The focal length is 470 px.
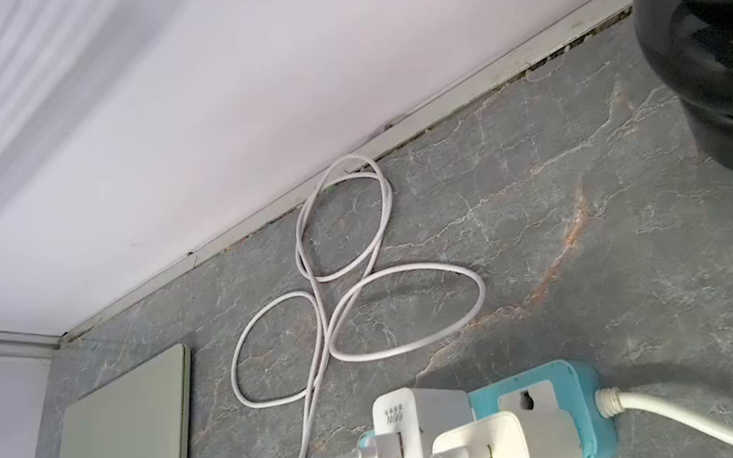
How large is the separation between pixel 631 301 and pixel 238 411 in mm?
364

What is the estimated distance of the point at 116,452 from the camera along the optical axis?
0.581m

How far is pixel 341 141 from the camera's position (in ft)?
1.399

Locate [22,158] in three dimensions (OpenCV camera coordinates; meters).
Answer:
(-0.287, -0.054, 0.471)

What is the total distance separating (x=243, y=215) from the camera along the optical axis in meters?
0.545

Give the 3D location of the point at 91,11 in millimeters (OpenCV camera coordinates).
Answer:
(-160, -120, 326)

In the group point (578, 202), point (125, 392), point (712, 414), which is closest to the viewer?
point (712, 414)

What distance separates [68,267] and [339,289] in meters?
0.423

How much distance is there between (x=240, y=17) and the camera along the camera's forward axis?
318 millimetres

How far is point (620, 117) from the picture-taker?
0.263m

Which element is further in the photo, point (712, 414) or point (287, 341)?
point (287, 341)

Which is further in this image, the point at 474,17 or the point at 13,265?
the point at 13,265

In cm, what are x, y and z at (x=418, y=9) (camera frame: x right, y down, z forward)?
(3.5, -12.6, 29.9)

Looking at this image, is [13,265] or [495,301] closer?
[495,301]

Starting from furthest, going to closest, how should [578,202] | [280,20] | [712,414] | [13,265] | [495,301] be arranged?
[13,265] → [280,20] → [495,301] → [578,202] → [712,414]

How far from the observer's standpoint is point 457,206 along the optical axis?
336 millimetres

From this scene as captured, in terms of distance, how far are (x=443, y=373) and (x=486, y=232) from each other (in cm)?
9.3

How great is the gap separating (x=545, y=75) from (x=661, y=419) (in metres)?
0.212

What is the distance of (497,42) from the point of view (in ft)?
1.032

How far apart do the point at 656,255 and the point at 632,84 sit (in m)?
0.099

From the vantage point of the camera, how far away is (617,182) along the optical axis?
0.834 feet

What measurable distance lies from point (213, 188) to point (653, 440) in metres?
0.431

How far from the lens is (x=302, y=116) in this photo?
0.400 metres
